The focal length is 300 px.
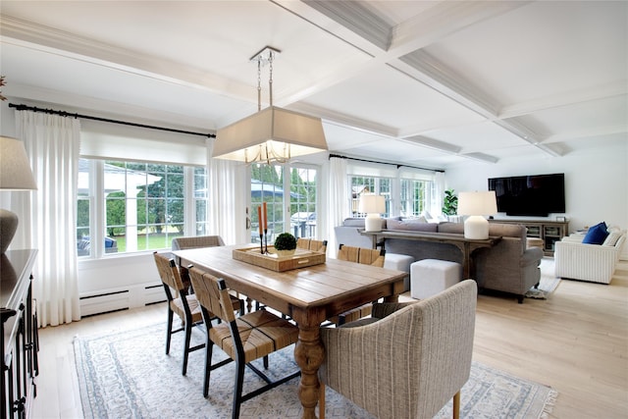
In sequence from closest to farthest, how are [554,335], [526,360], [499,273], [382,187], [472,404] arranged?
[472,404] < [526,360] < [554,335] < [499,273] < [382,187]

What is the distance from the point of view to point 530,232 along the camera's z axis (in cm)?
717

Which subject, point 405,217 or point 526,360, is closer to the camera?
point 526,360

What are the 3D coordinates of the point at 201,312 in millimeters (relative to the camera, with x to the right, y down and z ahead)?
(-749, 687, 2020)

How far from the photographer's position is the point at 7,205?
2805mm

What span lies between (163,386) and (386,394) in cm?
159

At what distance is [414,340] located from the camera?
1149 mm

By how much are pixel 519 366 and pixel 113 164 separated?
4464 millimetres

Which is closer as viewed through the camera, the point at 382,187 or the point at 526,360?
the point at 526,360

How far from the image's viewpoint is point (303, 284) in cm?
171

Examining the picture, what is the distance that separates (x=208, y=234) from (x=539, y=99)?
173 inches

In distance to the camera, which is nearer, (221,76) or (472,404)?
(472,404)

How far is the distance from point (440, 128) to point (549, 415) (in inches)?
138

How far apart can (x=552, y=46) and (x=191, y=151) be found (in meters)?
3.89

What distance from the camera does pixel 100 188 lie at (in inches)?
137

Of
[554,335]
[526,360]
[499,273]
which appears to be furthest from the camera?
[499,273]

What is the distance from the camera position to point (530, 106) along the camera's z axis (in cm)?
352

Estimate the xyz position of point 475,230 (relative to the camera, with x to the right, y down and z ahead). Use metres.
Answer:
(1.86, 0.24, 3.50)

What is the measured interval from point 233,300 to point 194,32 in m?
1.96

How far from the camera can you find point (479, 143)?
231 inches

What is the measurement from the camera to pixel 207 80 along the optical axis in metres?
2.72

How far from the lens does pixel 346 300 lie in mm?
1583

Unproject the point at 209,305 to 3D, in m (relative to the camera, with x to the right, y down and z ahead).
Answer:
(-0.60, 0.56, 1.75)
